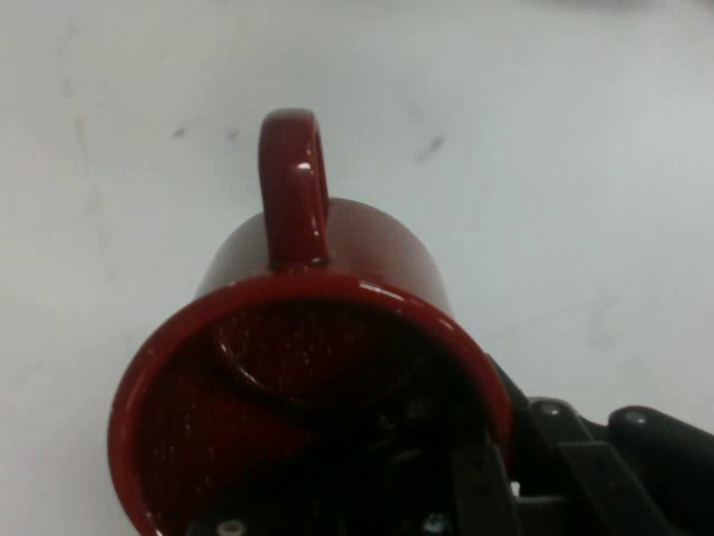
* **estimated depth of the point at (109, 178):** 44 centimeters
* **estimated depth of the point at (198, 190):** 43 centimeters
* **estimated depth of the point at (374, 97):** 43 centimeters
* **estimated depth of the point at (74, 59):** 44 centimeters
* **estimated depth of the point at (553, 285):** 41 centimeters
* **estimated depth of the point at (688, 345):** 41 centimeters
